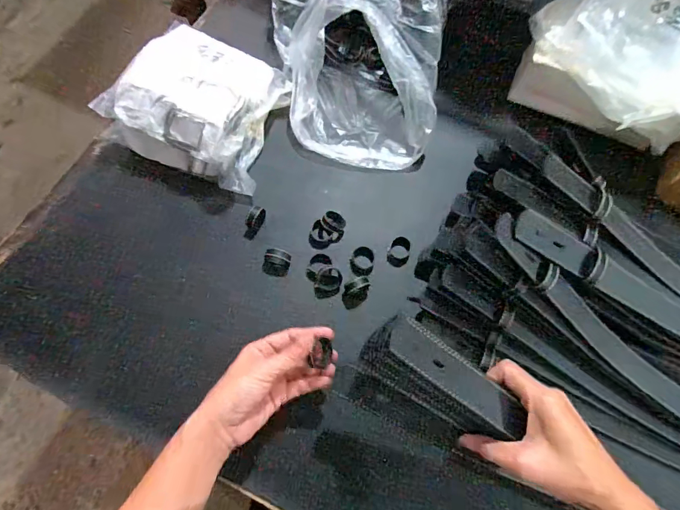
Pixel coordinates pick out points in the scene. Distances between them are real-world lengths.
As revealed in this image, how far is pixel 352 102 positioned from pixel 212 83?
0.21m

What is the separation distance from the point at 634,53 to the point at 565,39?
0.276 feet

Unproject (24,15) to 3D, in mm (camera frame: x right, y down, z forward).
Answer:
(-1320, -1003, 1647)

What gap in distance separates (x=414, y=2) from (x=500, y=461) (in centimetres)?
56.4

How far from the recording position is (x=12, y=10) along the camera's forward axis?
1.62m

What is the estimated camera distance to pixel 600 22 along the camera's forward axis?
493mm

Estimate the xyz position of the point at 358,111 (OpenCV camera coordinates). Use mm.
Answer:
(28, -219, 604)

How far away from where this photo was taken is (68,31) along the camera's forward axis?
176.0 cm

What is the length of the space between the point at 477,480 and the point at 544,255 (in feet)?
0.81

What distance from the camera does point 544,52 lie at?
547 millimetres

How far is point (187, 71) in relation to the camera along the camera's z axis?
1.689 feet

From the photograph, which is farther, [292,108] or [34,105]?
[34,105]

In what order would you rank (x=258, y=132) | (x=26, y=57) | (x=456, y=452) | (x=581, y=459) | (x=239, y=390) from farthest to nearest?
(x=26, y=57), (x=258, y=132), (x=456, y=452), (x=239, y=390), (x=581, y=459)

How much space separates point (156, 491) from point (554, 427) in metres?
0.33

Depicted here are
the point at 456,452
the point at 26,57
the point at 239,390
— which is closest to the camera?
the point at 239,390

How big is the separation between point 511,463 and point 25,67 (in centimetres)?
226.4

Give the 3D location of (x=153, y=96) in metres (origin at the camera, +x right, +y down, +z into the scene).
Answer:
(-0.230, -0.197, 0.494)

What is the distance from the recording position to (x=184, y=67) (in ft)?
1.70

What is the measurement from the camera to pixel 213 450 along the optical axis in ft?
1.20

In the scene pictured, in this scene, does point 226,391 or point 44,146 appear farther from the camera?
point 44,146

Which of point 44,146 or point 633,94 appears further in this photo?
point 44,146

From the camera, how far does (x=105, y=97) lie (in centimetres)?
51.4

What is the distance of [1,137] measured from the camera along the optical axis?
1.69m
